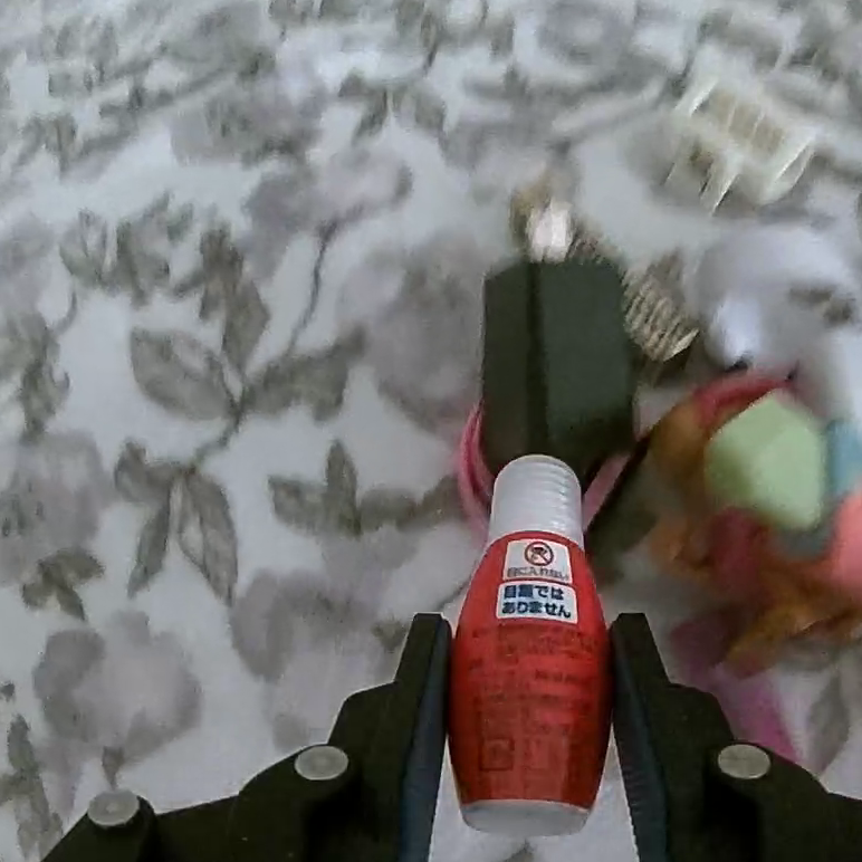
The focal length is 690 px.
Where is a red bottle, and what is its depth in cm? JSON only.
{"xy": [534, 647], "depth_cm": 10.1}
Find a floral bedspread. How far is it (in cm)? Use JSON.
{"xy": [56, 485], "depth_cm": 16.7}
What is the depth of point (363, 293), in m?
0.19
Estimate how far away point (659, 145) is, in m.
0.22
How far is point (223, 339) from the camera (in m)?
0.19
